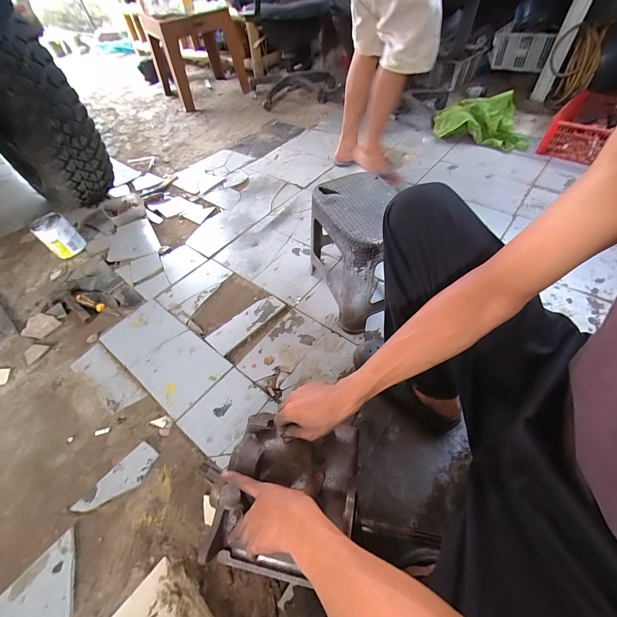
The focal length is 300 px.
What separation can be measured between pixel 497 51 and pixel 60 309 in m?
2.606

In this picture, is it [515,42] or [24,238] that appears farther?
[515,42]

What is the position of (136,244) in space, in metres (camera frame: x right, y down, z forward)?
(-0.667, -0.248, 1.167)

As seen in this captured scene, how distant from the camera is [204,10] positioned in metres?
1.923

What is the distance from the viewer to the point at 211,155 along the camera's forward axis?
1.618m

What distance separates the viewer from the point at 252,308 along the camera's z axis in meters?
0.941

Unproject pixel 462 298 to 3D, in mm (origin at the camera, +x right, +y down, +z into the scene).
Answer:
(186, -13, 364)

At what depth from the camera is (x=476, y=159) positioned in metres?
1.366

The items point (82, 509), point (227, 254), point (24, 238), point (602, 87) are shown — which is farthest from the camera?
point (602, 87)

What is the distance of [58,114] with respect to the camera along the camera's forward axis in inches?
38.04

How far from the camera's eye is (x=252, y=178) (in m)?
1.425

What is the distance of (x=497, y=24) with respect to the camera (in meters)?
1.852

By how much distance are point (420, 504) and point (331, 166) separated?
136.6 cm

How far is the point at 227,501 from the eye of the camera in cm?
45.7

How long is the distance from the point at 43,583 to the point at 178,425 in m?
0.334

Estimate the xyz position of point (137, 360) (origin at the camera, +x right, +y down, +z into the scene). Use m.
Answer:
(-0.482, 0.148, 0.852)

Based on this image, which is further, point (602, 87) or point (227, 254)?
point (602, 87)

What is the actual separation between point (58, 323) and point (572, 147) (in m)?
2.164

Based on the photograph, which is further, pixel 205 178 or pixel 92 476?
pixel 205 178

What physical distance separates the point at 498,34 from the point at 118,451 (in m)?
2.758

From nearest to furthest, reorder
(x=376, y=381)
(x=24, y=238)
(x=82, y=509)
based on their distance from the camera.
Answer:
1. (x=376, y=381)
2. (x=82, y=509)
3. (x=24, y=238)

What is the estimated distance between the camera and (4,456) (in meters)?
0.716

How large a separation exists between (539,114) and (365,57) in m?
1.153
